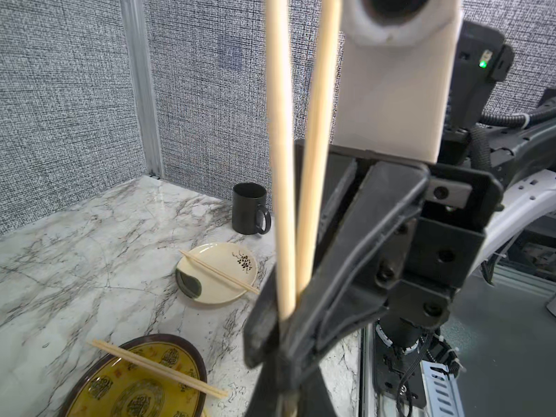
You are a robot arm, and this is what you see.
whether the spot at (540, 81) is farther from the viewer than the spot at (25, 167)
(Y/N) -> N
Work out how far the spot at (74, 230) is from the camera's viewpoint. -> The depth is 49.5 centimetres.
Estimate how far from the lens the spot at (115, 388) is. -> Estimated at 28.3 centimetres.
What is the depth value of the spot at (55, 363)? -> It's 30.0 centimetres away.
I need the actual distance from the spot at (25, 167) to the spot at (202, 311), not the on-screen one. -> Close to 47.6 centimetres.
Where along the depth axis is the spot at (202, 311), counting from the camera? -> Roughly 38.4 centimetres from the viewpoint.
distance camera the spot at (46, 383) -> Close to 28.3 centimetres.
